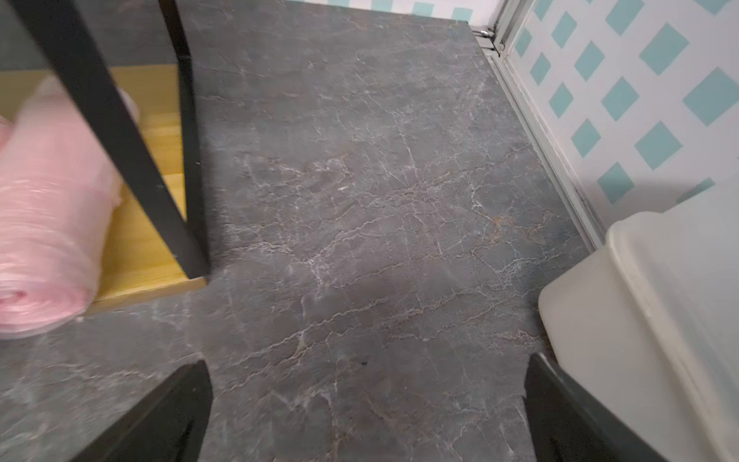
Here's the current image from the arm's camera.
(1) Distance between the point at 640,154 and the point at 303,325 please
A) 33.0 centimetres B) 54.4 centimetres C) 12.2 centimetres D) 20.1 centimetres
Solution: A
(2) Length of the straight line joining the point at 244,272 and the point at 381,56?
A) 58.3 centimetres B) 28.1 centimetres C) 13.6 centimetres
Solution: B
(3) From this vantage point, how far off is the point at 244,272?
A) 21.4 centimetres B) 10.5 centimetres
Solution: A
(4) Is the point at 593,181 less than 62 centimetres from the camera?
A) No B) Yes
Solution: B
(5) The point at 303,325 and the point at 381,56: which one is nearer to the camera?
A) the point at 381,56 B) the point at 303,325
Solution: B
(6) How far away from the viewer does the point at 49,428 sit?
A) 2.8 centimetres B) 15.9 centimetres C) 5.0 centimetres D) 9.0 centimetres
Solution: B
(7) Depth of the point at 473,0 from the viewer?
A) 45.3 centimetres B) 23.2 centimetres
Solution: A
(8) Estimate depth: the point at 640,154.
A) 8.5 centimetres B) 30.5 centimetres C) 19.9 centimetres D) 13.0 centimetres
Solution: B
